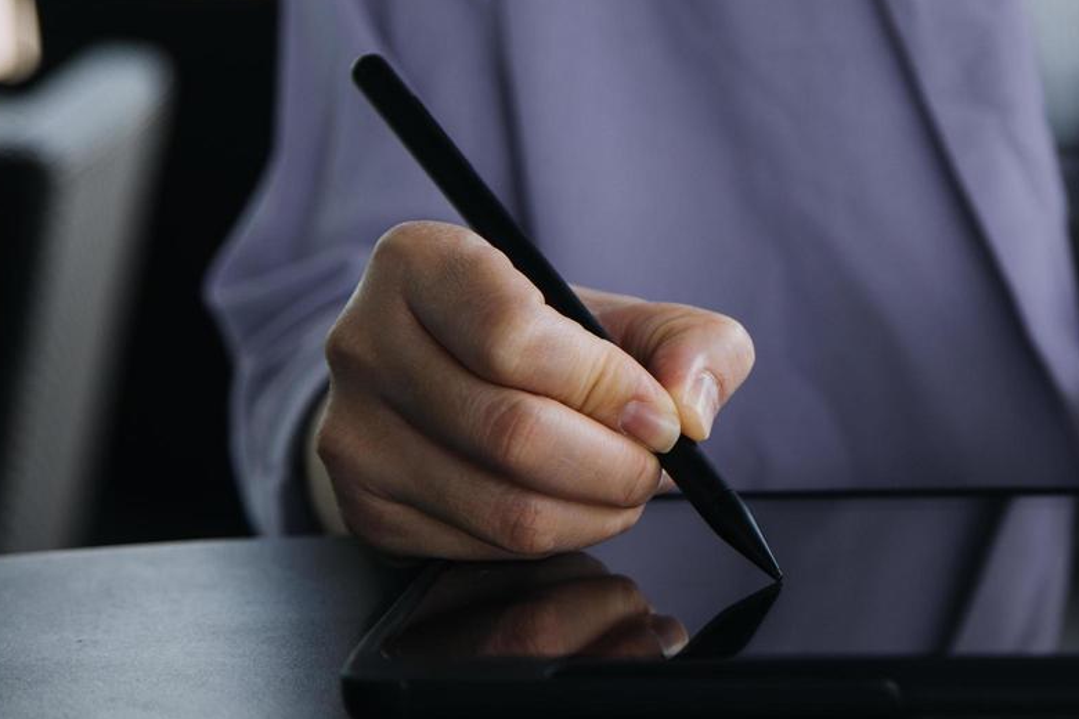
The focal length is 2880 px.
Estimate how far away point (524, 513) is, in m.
0.553
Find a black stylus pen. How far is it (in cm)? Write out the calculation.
Location: (548, 282)
Opposite edges: (361, 60), (780, 580)
Size in pixels = √((780 - 361)² + (580 - 60)²) = 668 px
Actual size ≈ 13.1 cm
Depth = focal length × actual size / size in pixels = 2880 × 13.1 / 668 = 56.5 cm
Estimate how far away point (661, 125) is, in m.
0.803
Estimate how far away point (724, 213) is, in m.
0.801
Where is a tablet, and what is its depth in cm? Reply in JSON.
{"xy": [1054, 615], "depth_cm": 50.5}
